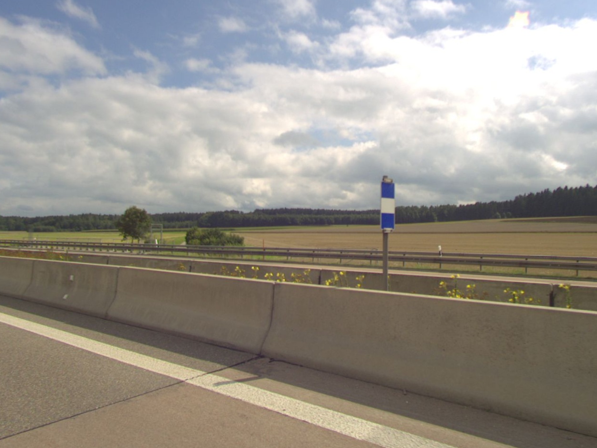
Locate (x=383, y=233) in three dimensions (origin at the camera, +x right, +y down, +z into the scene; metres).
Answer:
(0.99, 0.11, 5.50)

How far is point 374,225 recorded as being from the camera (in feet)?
18.0

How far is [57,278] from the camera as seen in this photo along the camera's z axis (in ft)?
29.8

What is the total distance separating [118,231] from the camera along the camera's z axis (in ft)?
255

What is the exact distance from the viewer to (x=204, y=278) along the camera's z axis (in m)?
9.10

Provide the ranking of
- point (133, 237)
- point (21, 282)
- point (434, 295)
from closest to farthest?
point (434, 295), point (21, 282), point (133, 237)

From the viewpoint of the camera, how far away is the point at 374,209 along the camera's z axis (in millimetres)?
5488

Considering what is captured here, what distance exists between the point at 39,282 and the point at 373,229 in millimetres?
7546

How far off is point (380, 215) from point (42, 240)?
58377mm

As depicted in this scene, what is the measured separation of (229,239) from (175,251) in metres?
35.0

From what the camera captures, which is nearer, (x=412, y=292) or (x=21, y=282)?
(x=412, y=292)

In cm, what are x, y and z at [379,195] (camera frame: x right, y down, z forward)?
(93, -32, 544)

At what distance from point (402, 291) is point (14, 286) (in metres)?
8.53

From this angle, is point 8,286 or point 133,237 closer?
point 8,286

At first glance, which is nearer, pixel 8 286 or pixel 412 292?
pixel 412 292

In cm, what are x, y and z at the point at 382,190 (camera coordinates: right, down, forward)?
(98, -38, 548)

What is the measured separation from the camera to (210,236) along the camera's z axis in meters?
76.6

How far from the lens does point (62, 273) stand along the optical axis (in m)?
9.02

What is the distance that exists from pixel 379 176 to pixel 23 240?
2528 inches

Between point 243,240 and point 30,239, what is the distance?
90.7 feet

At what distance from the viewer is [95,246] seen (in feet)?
148

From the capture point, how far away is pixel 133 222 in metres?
78.7

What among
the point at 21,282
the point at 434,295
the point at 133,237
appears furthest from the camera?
the point at 133,237
